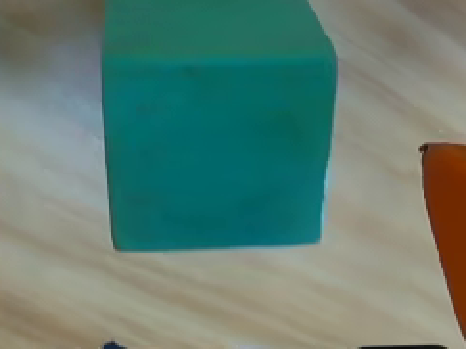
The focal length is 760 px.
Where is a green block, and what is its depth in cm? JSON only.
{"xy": [221, 73], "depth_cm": 12.7}
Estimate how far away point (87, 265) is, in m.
0.197
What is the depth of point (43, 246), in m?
0.194
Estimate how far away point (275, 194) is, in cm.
13.9
